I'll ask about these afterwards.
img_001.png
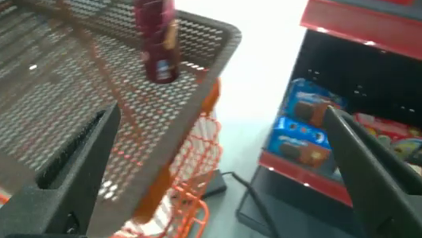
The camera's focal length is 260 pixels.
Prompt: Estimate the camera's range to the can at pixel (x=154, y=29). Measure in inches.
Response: 13.7 inches

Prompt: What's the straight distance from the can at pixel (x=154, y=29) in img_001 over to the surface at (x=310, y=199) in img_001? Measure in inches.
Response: 36.7 inches

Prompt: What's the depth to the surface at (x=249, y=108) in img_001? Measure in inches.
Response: 56.3 inches

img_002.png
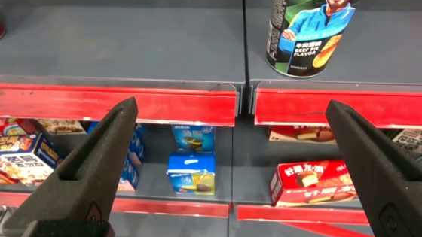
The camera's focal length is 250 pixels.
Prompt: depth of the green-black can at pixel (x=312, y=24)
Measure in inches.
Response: 8.6 inches

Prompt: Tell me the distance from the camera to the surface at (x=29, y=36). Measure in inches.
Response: 12.3 inches

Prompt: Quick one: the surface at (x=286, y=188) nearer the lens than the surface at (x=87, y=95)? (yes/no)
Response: no

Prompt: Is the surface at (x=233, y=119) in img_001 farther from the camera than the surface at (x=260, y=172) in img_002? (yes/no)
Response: yes

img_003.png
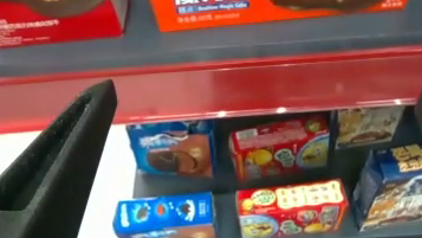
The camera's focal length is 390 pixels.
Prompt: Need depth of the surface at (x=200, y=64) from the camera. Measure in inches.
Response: 10.2 inches

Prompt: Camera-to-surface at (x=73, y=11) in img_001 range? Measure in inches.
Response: 19.7 inches

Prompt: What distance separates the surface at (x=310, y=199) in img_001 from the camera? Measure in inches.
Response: 40.5 inches

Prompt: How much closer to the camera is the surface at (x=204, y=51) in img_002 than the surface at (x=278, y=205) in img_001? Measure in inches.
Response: 28.2 inches

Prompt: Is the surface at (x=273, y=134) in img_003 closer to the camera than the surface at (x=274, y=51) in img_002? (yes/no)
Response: no

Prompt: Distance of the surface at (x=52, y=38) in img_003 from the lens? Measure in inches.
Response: 11.0 inches

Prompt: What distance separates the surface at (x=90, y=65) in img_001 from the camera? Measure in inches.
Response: 18.0 inches

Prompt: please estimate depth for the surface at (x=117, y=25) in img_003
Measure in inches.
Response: 10.7 inches

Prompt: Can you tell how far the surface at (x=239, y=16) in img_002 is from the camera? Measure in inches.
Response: 13.3 inches

